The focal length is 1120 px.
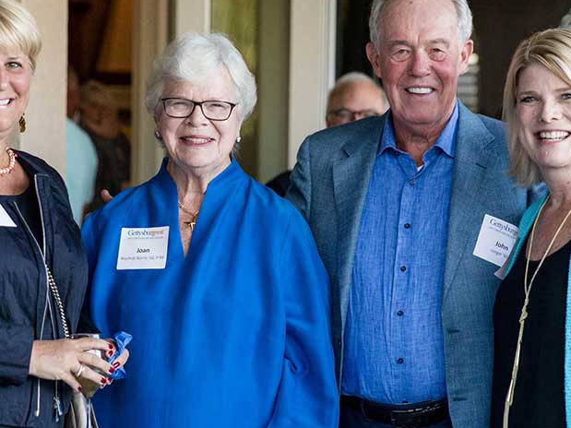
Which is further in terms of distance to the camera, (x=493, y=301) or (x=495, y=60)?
(x=495, y=60)

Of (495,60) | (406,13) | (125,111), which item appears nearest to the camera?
(406,13)

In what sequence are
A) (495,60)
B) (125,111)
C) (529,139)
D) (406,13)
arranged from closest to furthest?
(529,139) → (406,13) → (495,60) → (125,111)

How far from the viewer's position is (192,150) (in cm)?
263

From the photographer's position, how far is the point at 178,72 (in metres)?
2.63

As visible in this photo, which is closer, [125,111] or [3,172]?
[3,172]

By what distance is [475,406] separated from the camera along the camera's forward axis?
8.57 feet

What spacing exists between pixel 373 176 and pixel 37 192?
865mm

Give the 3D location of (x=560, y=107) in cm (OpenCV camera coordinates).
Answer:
(57, -22, 235)

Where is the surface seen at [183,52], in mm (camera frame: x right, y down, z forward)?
(-242, -382, 2654)

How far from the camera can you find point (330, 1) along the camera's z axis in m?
6.12

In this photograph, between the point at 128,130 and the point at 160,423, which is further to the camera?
the point at 128,130

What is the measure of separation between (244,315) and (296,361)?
17cm

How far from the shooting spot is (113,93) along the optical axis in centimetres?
855

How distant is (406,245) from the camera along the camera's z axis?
2.76m

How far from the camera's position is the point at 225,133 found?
2656 millimetres

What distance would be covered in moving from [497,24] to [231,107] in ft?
16.9

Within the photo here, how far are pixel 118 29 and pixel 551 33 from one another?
722 cm

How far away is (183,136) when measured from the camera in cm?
264

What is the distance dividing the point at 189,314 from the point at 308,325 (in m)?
0.28

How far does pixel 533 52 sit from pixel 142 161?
177 inches

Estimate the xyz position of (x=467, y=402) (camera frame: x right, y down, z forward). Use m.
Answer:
(0.42, 0.44, 2.61)

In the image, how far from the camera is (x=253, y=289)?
8.49 ft
